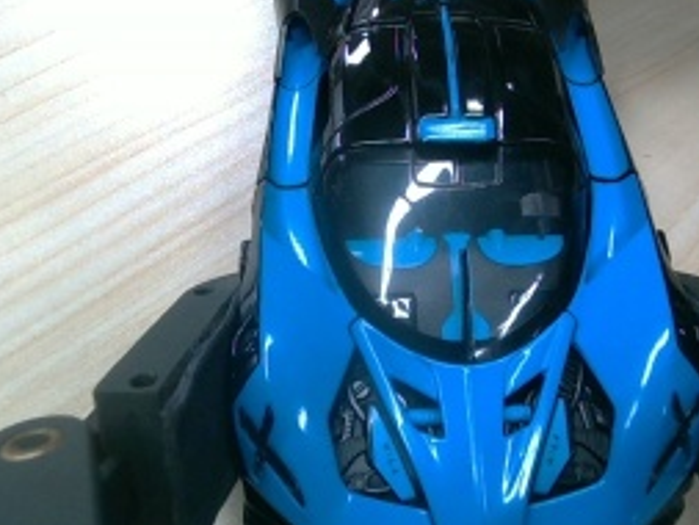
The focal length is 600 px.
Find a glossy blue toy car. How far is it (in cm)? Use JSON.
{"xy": [468, 413], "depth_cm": 7.2}
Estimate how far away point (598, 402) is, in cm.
7.3
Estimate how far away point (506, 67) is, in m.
0.09
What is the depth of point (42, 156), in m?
0.13
